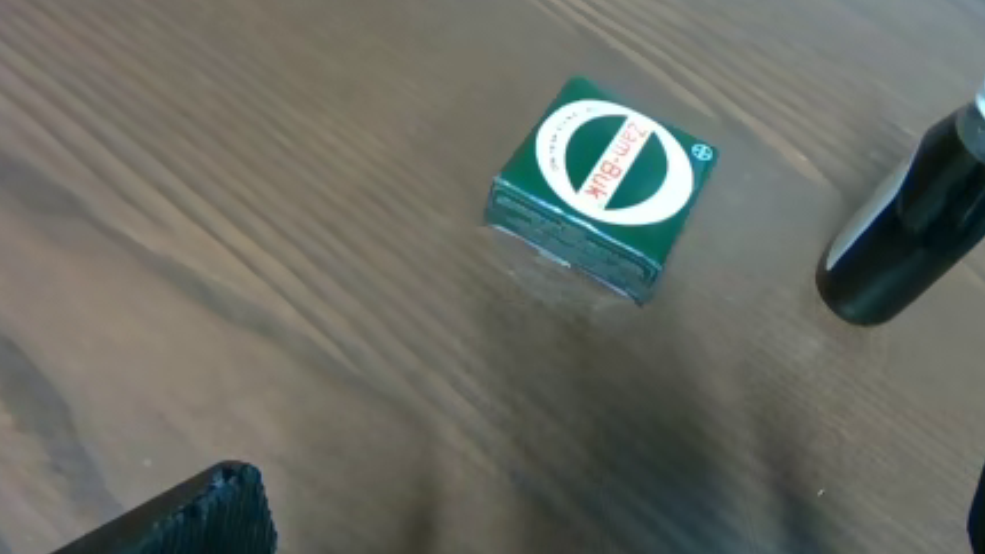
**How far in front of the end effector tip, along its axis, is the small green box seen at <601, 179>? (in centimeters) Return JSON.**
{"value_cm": 16.3}

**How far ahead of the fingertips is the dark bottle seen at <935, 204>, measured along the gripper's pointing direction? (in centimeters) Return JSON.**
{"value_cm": 14.4}

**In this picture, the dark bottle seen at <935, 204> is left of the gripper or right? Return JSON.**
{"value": "right"}

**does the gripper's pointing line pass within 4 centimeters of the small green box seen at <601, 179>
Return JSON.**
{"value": true}

